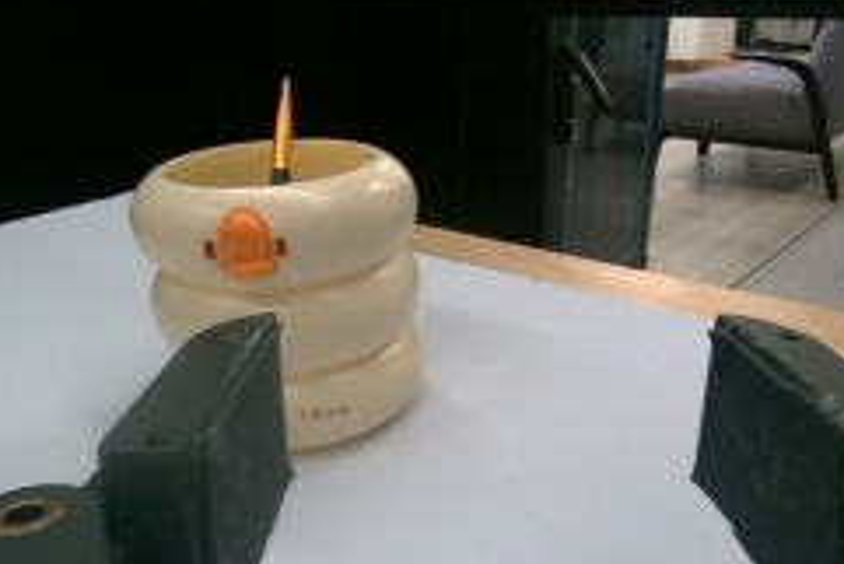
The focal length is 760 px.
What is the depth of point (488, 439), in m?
0.291
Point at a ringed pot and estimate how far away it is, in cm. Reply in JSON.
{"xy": [278, 285], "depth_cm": 25.1}
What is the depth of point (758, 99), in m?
3.014
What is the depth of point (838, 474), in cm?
7.5
